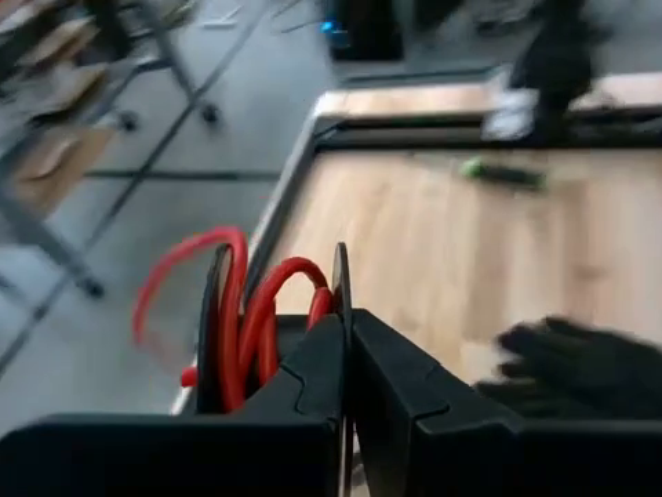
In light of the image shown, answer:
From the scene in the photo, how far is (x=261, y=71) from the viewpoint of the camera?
111.59 inches

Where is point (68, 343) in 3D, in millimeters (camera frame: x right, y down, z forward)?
(-1026, 369, 1674)

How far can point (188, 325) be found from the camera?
1600 millimetres

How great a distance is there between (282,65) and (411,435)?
9.871 feet

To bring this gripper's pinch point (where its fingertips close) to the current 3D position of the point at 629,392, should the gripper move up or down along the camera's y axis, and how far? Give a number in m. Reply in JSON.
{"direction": "down", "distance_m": 0.107}

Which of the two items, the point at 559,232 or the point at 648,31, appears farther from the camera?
the point at 648,31

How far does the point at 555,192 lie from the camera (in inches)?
24.19

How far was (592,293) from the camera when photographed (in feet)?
1.678

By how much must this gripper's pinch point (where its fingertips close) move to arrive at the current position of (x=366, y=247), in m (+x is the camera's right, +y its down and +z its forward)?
(0.044, -0.021, 0.522)

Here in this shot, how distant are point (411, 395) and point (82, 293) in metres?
2.081

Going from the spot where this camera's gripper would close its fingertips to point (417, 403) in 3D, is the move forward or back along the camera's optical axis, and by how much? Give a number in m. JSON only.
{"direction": "back", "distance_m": 0.047}

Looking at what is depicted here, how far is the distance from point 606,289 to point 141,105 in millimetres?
3027

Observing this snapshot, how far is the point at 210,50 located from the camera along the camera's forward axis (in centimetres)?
322.4

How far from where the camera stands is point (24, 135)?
1.918 m

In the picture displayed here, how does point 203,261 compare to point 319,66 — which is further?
point 319,66

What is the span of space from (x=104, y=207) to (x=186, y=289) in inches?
34.56

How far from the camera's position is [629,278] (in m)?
0.513

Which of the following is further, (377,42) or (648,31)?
(377,42)

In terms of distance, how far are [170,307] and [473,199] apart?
134.8 cm

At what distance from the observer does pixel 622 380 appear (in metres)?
0.410

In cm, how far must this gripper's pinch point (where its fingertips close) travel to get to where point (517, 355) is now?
41.7

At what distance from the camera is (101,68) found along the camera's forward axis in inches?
90.56

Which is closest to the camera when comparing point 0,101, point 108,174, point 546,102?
point 546,102

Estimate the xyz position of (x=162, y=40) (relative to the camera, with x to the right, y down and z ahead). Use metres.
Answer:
(-0.832, -1.020, 2.146)

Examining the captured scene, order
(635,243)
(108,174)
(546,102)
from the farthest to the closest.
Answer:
(108,174) → (546,102) → (635,243)

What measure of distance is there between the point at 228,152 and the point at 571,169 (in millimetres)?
1933

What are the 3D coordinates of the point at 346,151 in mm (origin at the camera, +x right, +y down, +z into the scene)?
(26, -169, 783)
